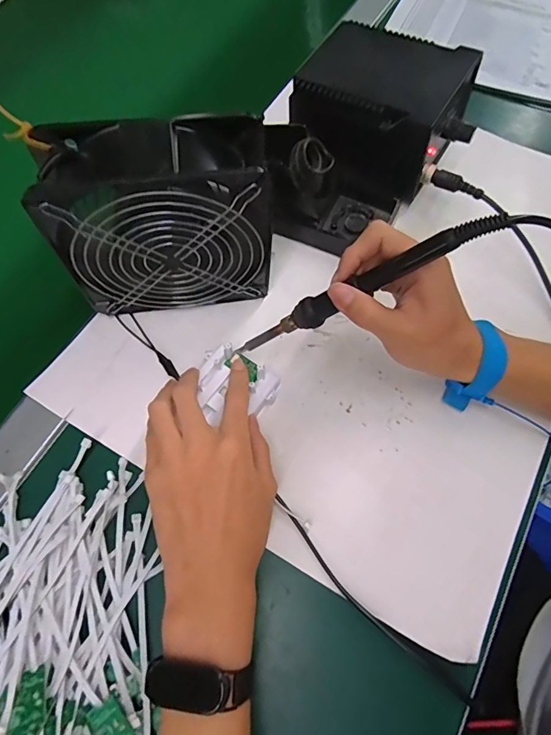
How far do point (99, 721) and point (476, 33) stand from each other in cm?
76.6

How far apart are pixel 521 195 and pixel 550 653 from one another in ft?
1.56

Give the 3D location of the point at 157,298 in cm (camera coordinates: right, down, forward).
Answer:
(-10.0, -5.8, 37.1)

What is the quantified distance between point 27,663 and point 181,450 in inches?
6.20

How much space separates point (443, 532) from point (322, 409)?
128 mm

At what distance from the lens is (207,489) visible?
0.28 metres

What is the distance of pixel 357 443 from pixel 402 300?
4.90 inches

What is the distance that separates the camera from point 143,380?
368 millimetres

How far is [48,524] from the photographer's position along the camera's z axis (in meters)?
0.31

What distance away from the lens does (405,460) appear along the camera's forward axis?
348 millimetres

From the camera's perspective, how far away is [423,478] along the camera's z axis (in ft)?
1.12

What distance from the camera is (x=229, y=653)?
244 mm

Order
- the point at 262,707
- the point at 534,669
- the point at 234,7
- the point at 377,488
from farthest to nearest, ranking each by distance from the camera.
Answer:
the point at 234,7
the point at 534,669
the point at 377,488
the point at 262,707

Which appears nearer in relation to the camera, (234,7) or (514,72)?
(514,72)

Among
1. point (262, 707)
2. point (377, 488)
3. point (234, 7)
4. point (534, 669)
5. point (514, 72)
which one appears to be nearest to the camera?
point (262, 707)

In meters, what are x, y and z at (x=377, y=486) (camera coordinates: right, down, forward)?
(0.080, 0.092, 0.340)

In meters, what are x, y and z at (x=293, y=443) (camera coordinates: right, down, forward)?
(0.014, 0.061, 0.350)

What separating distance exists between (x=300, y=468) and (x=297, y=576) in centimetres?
7.7

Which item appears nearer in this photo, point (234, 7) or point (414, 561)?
point (414, 561)

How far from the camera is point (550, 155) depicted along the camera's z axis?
1.501 feet

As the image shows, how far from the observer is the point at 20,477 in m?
0.33

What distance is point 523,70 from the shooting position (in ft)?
1.67

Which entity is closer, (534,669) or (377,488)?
(377,488)
